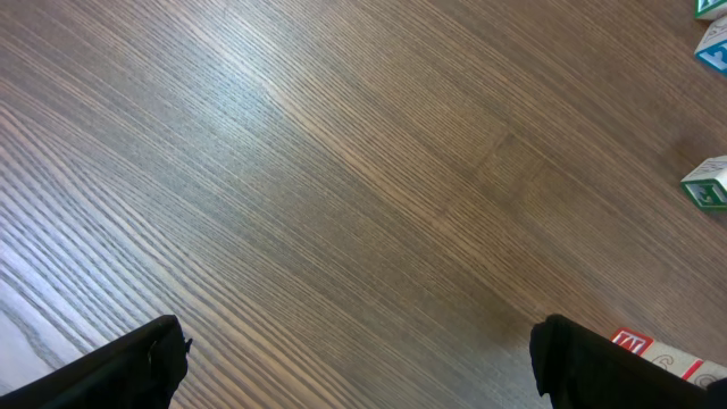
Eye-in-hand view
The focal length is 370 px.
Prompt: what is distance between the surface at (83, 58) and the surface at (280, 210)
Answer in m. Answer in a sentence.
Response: The surface at (280, 210) lies at a distance from the surface at (83, 58) of about 0.179 m.

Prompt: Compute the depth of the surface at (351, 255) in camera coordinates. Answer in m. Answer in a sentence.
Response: The estimated depth of the surface at (351, 255) from the camera is 0.272 m.

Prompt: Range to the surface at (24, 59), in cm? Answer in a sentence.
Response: Measured from the camera, the surface at (24, 59) is 26.0 cm away.

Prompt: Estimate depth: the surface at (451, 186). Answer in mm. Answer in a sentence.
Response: The surface at (451, 186) is at a depth of 279 mm.

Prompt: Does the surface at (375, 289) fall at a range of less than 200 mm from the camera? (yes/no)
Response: No.

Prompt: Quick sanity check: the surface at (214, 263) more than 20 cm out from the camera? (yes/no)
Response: Yes.

